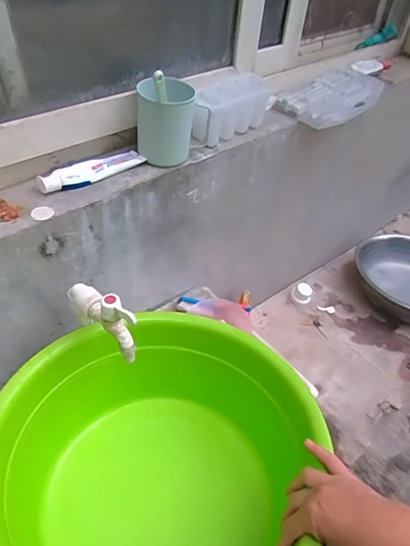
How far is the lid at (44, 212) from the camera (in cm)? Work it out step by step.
Opposite edges: (30, 214), (54, 212)
Actual size ≈ 3.2 cm
Apparent size = √((54 − 30)² + (214 − 212)²) = 24 px
Focal length ≈ 430 px
Depth = focal length × actual size ÷ apparent size = 430 × 3.2 ÷ 24 = 57.3 cm
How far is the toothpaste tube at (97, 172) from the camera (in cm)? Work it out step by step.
Opposite edges: (38, 188), (143, 156)
Actual size ≈ 16.1 cm
Apparent size = √((143 − 38)² + (188 − 156)²) = 110 px
Depth = focal length × actual size ÷ apparent size = 430 × 16.1 ÷ 110 = 62.9 cm
